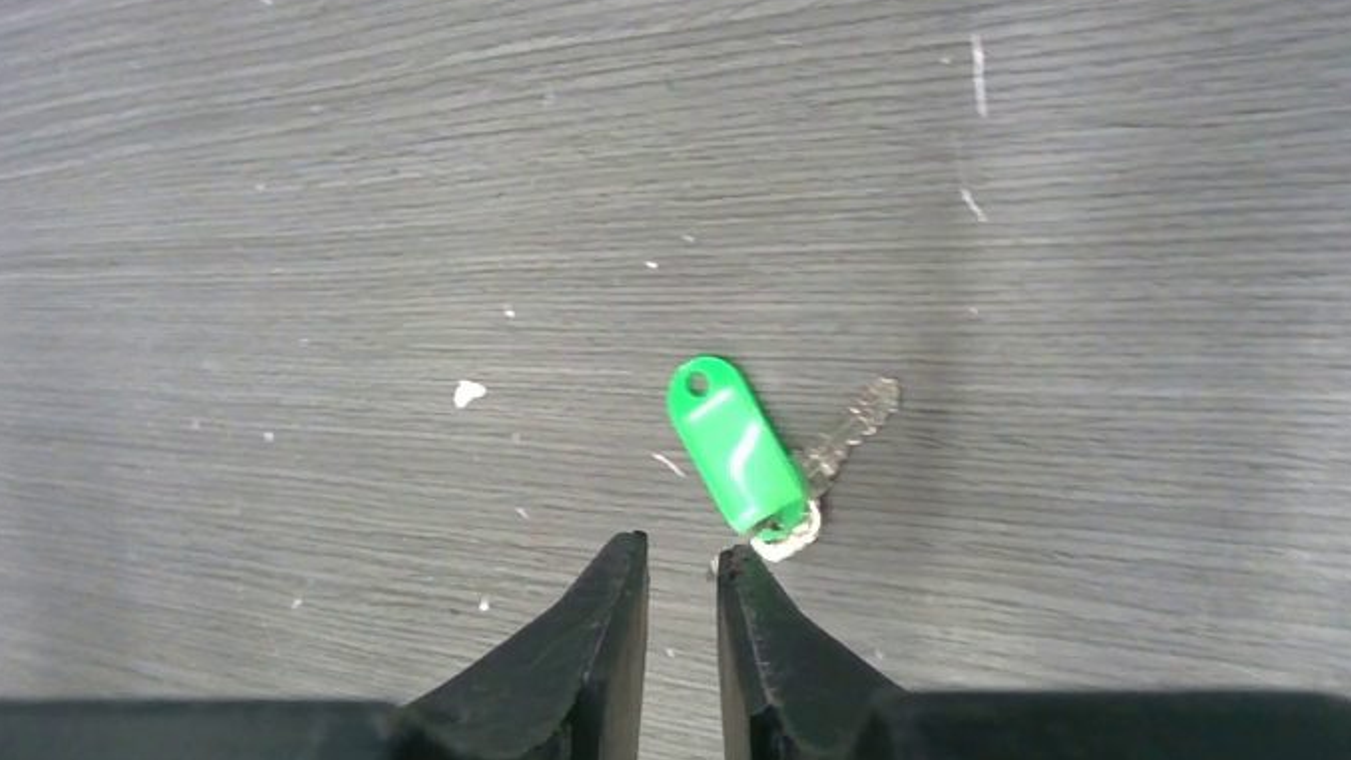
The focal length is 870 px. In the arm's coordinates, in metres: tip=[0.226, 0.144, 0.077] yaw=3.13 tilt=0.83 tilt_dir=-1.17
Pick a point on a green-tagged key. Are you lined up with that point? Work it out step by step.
Green-tagged key: pixel (757, 483)
Where the gripper would land if it went straight down: (787, 504)
Error right in the image: about -0.007 m
Error up in the image: about 0.005 m
Image right, in the arm's axes = (cos(yaw), sin(yaw)) = (cos(3.13), sin(3.13)) = (-1.000, 0.012)
Image up, in the arm's axes = (-sin(yaw), cos(yaw)) = (-0.012, -1.000)
Move = error right * image right + error up * image up = -0.007 * (-1.000, 0.012) + 0.005 * (-0.012, -1.000) = (0.007, -0.005) m
Goal = tip + move = (0.226, 0.144) + (0.007, -0.005) = (0.233, 0.139) m
Length of the move = sqrt(0.007^2 + (-0.005)^2) = 0.009 m
Lined up (within 0.02 m)? 0.009 < 0.02, so yes
